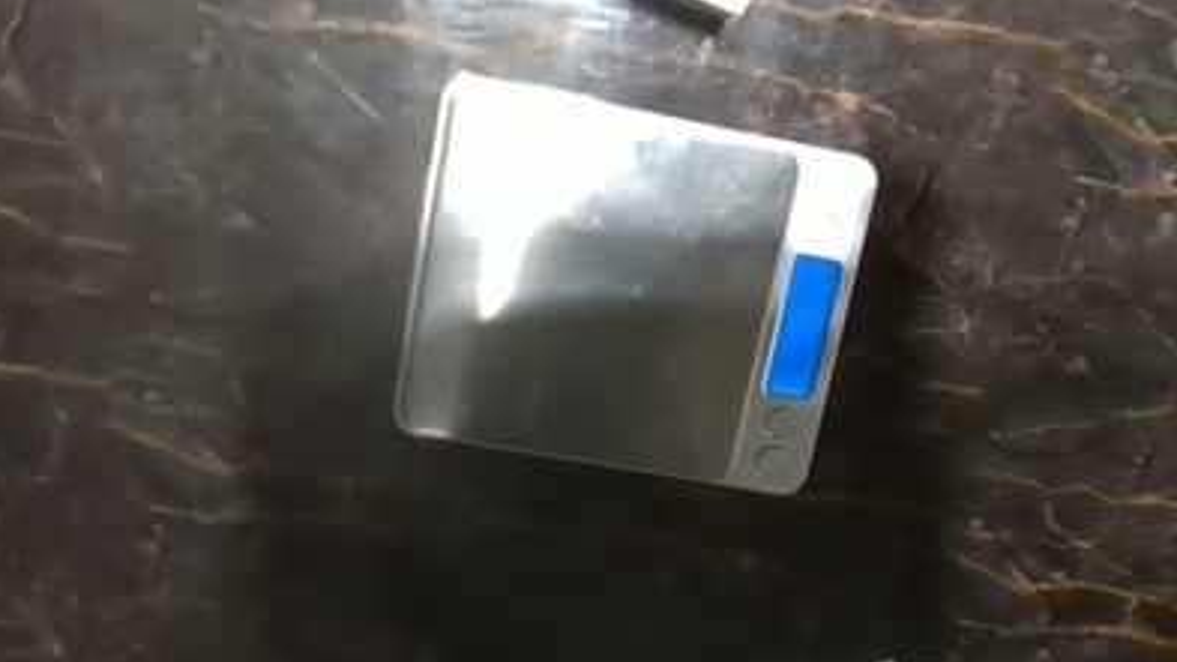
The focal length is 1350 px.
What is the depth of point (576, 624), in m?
0.432
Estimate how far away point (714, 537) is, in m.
0.429
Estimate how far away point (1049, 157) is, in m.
0.407
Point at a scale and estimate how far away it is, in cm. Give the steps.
Location: (639, 280)
Edges: (416, 250), (844, 324)
Size in the image = sqrt((844 - 416)^2 + (324 - 250)^2) = 434 px
Actual size: about 12.8 cm
Distance = focal length * actual size / size in the image = 1350 * 12.8 / 434 = 39.8 cm
